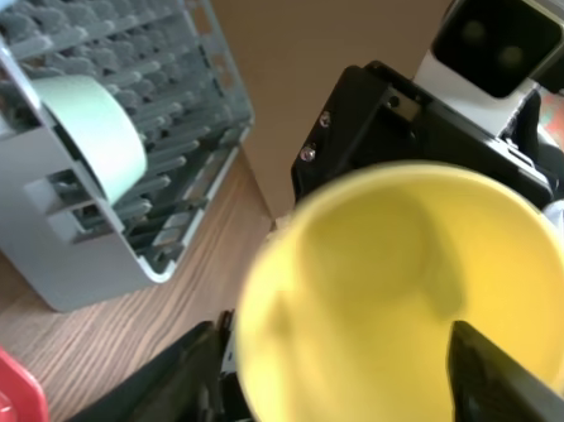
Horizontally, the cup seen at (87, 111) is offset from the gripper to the left.
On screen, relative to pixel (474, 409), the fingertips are higher.
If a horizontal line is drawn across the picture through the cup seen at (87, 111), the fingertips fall below it.
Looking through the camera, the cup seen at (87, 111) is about 11.9 inches away.
